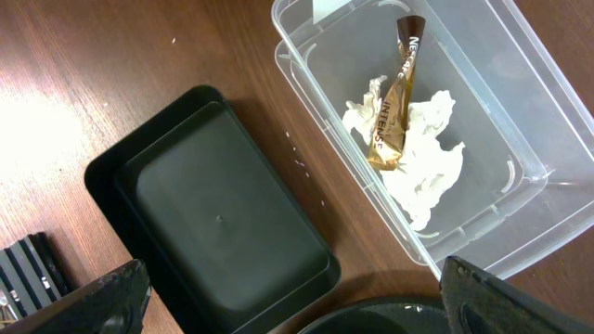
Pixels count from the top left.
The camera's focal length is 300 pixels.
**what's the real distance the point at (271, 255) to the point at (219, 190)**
10.1 cm

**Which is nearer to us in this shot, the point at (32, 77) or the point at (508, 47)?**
the point at (508, 47)

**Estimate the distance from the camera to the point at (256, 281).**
36.6 cm

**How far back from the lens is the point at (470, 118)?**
36.1 cm

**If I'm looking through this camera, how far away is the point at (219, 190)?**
36.9 cm

